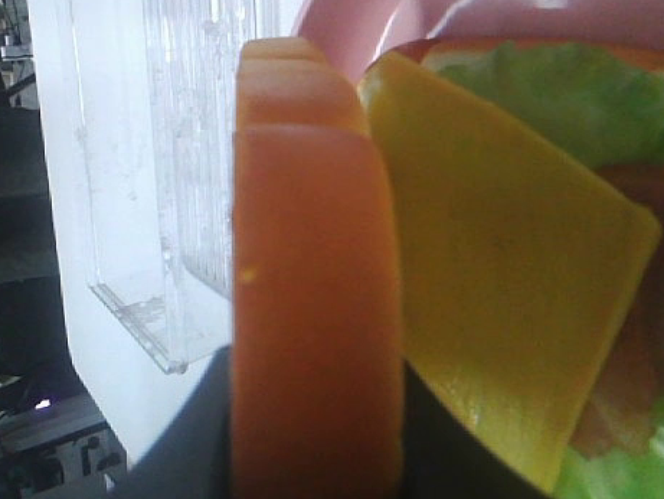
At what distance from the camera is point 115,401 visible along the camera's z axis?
1.973 ft

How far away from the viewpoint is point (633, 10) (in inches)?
6.01

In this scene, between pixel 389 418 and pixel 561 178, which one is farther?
pixel 561 178

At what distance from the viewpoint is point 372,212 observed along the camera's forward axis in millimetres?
80

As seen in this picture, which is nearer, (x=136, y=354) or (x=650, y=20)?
(x=650, y=20)

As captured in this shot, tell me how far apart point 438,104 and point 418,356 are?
0.195ft

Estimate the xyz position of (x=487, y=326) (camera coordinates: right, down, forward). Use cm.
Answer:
(3.3, 1.6, 15.7)

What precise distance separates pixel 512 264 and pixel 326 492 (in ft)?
0.28

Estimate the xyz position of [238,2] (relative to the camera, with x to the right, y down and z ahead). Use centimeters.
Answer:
(-4.0, -10.5, 30.0)

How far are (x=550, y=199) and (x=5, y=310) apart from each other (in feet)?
6.46

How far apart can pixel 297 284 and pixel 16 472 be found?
125.31 inches

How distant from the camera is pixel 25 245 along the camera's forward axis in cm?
133.5

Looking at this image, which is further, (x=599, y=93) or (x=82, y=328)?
(x=82, y=328)

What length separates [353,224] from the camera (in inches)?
3.11

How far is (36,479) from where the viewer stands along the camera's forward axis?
315.5cm

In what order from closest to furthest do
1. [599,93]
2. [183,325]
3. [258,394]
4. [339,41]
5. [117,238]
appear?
[258,394]
[599,93]
[339,41]
[183,325]
[117,238]

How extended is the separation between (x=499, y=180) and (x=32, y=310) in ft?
6.49

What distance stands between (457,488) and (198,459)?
29mm

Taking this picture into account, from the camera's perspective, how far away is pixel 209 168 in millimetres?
354

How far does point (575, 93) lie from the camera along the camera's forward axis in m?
0.14

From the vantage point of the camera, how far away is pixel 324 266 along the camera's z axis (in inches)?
3.05

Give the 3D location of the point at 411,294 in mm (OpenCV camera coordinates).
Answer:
(19, 11, 175)

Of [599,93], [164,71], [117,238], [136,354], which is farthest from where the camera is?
[136,354]
